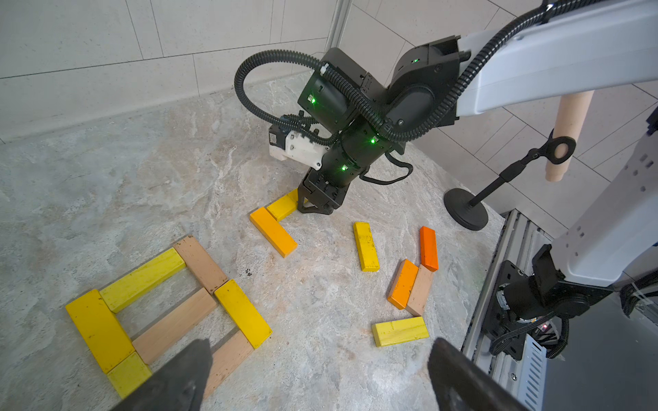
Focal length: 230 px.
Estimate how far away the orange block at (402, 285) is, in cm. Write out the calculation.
True size ≈ 8.4 cm
Endpoints: (395, 306), (411, 262)
Size in the image = sqrt((411 - 395)^2 + (306 - 262)^2) = 47 px
Distance = focal length * true size / size in the image = 230 * 8.4 / 47 = 41.1 cm
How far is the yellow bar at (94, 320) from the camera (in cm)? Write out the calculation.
True size ≈ 8.7 cm
Endpoints: (80, 297), (120, 362)
Size in the image = sqrt((120 - 80)^2 + (362 - 297)^2) = 76 px
Distance = focal length * true size / size in the image = 230 * 8.7 / 76 = 26.3 cm
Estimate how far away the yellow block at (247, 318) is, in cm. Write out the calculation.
True size ≈ 8.8 cm
Endpoints: (223, 285), (264, 341)
Size in the image = sqrt((264 - 223)^2 + (341 - 285)^2) = 69 px
Distance = focal length * true size / size in the image = 230 * 8.8 / 69 = 29.3 cm
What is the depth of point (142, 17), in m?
0.39
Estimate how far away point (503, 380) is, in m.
0.36
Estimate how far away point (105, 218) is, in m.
0.33
